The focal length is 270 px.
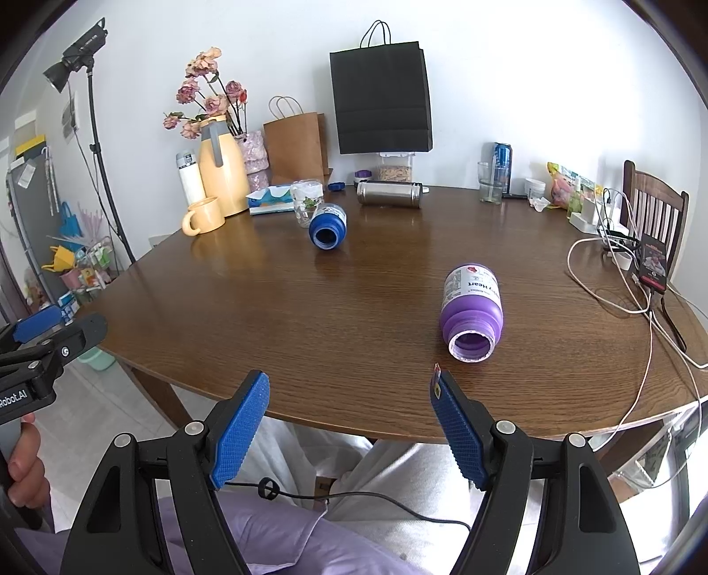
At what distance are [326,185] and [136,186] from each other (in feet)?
3.606

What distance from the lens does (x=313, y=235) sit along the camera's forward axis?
16.24 inches

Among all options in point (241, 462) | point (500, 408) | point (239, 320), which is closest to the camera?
point (241, 462)

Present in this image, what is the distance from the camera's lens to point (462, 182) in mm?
747

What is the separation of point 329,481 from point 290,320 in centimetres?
28.7

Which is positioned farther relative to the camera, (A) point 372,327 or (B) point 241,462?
(A) point 372,327

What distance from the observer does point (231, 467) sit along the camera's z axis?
66 millimetres

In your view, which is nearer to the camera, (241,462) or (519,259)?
(241,462)

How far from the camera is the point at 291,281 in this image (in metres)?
0.385

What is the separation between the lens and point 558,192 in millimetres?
581

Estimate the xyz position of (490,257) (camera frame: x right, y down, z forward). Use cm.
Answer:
(22.6, -7.0, 39.6)

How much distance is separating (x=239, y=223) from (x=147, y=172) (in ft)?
2.927

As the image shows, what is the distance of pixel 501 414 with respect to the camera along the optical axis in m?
0.190

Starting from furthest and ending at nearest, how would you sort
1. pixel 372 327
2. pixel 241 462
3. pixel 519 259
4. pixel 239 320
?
pixel 519 259 > pixel 239 320 > pixel 372 327 > pixel 241 462

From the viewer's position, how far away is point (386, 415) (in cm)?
20.8

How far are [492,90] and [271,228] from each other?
2.434 ft

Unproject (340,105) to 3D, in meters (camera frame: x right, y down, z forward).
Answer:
(-0.026, -0.520, 0.591)

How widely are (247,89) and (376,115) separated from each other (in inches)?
19.69

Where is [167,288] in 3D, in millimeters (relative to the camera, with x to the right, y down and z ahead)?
(-333, -22, 414)

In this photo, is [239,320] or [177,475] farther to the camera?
[239,320]

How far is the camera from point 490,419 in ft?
0.245

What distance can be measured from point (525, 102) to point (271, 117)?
0.815 meters

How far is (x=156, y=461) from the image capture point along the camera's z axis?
5.5 cm
